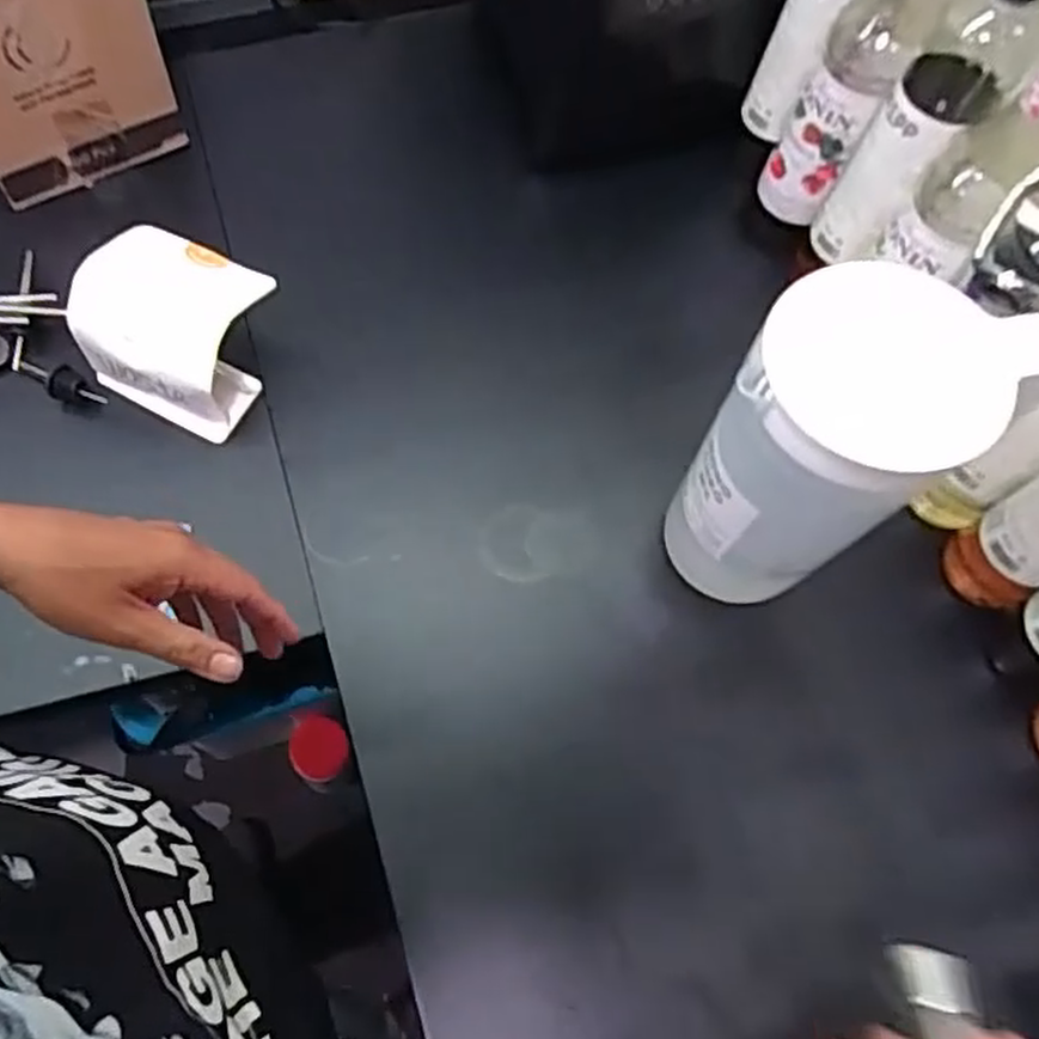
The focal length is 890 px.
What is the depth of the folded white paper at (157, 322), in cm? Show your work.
Edge pixels: (67, 298), (261, 386)
Actual span ≈ 17.0 cm
Apparent span = sqrt((261 - 67)^2 + (386 - 298)^2) = 213 px
Depth = focal length * actual span / apparent span = 890 * 17.0 / 213 = 71.0 cm
